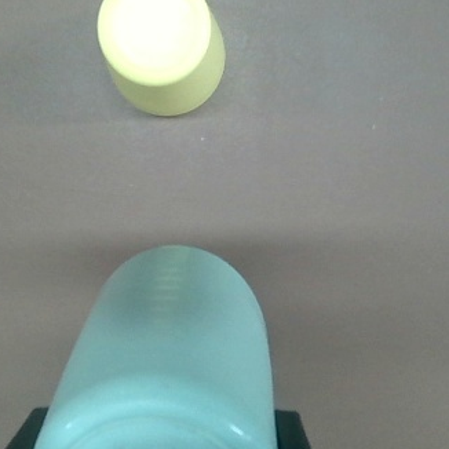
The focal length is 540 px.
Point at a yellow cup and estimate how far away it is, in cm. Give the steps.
Position in the image: (160, 36)
Opposite edges: (108, 68), (212, 16)
Apparent size = √((212 - 108)² + (68 - 16)²) = 116 px
Actual size ≈ 5.8 cm
Distance from the camera = focal length · actual size / apparent size = 540 · 5.8 / 116 = 27.0 cm
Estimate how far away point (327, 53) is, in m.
0.343
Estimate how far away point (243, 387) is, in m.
0.130
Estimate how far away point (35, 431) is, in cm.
13.8
